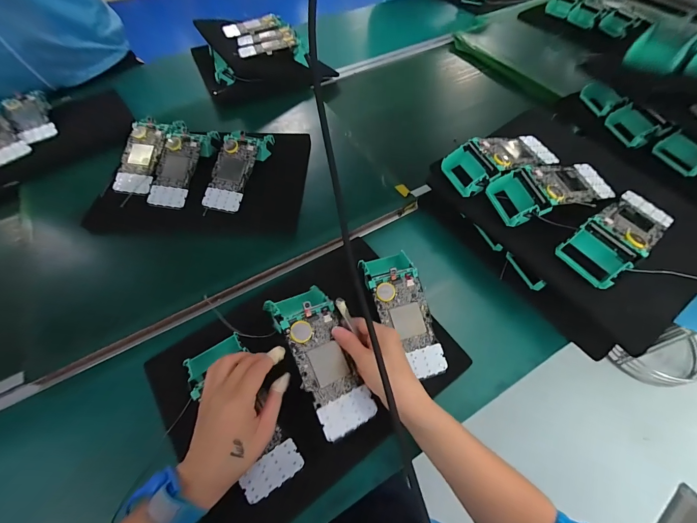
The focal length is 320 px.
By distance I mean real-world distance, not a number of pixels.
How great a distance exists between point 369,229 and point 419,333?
0.651 ft

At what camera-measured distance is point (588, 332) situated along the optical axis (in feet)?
1.368

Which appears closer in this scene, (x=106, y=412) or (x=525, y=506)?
(x=525, y=506)

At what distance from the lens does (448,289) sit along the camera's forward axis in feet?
1.648

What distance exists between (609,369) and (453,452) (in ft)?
4.750

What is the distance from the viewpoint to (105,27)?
31.53 inches

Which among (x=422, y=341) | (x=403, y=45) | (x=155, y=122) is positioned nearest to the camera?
(x=422, y=341)

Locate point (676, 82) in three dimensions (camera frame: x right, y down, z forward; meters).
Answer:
(0.499, -0.271, 0.482)

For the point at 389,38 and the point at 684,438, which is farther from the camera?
the point at 684,438

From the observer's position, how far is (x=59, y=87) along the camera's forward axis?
0.744 meters

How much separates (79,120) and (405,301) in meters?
0.853

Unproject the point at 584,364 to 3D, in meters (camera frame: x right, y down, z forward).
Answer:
(0.996, 0.433, 1.336)

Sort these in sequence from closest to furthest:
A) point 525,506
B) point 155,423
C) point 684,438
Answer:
point 525,506 < point 155,423 < point 684,438

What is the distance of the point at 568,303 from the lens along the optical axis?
0.429 m

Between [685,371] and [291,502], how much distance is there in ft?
5.108

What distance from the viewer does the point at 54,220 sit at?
0.608 meters

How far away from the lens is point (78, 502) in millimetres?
491

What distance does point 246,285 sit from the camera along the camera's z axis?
46.8 cm

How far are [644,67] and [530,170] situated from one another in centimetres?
25.6

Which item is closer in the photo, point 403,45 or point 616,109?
point 616,109

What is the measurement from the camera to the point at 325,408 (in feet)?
1.107

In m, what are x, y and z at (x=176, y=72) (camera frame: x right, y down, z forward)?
(-0.430, -0.473, 0.800)

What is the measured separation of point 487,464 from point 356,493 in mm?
146
